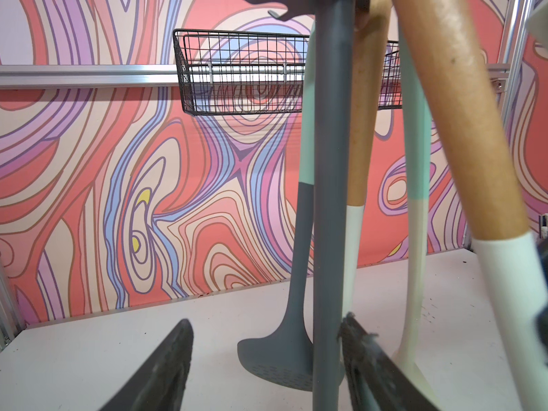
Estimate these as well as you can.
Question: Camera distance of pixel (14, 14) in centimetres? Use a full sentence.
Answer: The estimated depth of pixel (14, 14) from the camera is 37 cm.

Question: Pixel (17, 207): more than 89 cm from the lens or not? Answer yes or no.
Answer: No

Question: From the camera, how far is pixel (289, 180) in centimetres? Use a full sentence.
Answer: Pixel (289, 180) lies at roughly 58 cm from the camera.

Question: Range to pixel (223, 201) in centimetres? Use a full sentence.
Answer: Relative to the camera, pixel (223, 201) sits at a depth of 55 cm.

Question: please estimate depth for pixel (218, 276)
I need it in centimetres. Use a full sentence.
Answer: In this image, the depth of pixel (218, 276) is roughly 58 cm.

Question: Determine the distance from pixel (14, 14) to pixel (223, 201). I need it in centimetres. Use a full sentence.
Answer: The distance separating pixel (14, 14) and pixel (223, 201) is roughly 47 cm.

